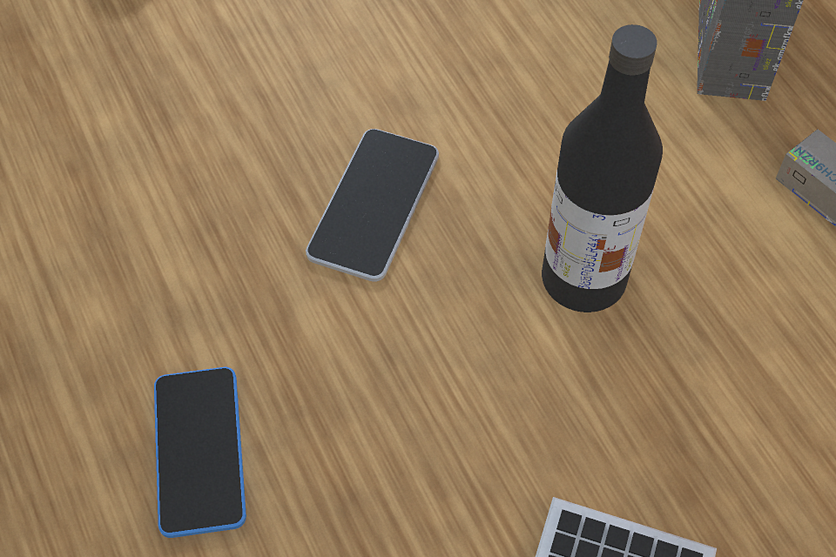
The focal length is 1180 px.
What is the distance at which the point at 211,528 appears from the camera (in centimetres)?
92.3

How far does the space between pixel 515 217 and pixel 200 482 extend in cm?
36.9

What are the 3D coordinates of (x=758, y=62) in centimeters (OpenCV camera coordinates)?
(31.9, -20.2, 110.4)

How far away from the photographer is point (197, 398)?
0.980 metres

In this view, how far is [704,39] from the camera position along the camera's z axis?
1.148m

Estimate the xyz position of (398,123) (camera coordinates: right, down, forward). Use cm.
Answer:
(-1.9, -15.0, 113.9)

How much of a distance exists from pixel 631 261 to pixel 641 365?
0.292 feet

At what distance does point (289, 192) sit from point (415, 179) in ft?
0.387

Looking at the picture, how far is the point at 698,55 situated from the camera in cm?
117.3

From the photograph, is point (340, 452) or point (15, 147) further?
point (15, 147)

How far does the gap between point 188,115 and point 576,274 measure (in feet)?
1.382

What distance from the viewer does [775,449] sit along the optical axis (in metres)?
0.961

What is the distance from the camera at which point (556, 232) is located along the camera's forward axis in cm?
96.1

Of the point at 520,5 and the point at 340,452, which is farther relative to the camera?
the point at 520,5

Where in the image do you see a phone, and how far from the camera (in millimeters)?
(373, 204), 1080 millimeters

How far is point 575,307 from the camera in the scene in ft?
3.362

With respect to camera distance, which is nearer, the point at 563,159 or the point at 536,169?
the point at 563,159

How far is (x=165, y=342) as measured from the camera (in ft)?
3.337
